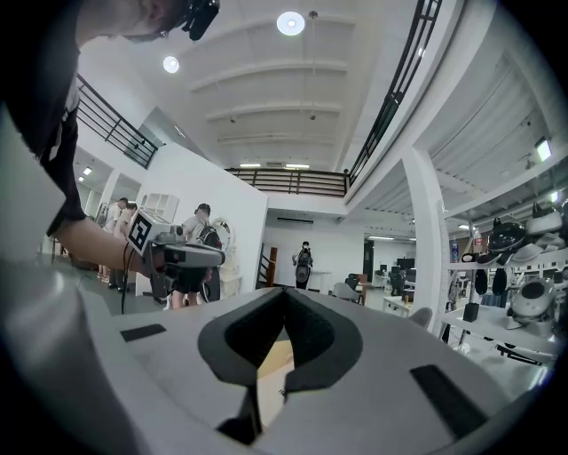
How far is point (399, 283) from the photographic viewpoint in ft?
10.134

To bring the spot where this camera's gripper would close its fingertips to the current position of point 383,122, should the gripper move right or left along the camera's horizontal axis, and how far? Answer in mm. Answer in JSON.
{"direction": "right", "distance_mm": 1708}

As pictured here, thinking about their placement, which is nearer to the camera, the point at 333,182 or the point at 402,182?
the point at 402,182

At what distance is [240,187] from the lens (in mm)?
2197

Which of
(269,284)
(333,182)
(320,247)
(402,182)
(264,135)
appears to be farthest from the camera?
(264,135)

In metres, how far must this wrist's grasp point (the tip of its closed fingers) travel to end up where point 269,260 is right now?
3.364

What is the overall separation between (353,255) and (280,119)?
18.472 ft

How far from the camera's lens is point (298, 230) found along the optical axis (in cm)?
452.3

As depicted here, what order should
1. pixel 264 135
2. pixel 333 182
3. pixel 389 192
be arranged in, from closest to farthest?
pixel 389 192, pixel 333 182, pixel 264 135

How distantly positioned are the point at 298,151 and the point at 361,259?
5.325 metres

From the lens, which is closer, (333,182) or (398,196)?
(398,196)

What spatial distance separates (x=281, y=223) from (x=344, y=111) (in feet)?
14.373

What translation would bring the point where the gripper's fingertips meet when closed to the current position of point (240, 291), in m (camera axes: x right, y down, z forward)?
(-0.687, 0.979, 1.715)

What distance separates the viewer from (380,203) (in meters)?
2.984

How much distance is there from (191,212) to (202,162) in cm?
112.6

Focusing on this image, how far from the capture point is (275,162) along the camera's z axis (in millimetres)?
6637

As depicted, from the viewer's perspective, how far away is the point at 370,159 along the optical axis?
1.878 m

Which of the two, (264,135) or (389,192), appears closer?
(389,192)

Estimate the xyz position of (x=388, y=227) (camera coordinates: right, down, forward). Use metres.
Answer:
(4.081, 0.172, 4.658)

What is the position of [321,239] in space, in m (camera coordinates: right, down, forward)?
(1.175, 0.559, 4.401)

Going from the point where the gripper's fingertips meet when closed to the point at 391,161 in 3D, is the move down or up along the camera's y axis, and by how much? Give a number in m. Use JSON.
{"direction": "up", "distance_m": 0.863}

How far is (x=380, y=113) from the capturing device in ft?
5.685

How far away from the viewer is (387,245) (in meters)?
5.712

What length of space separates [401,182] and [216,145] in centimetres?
719.6

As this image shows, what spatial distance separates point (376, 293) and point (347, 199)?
14.748 ft

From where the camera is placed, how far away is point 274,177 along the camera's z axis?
396.4 cm

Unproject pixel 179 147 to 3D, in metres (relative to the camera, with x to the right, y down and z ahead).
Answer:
(-2.788, -1.975, 2.687)
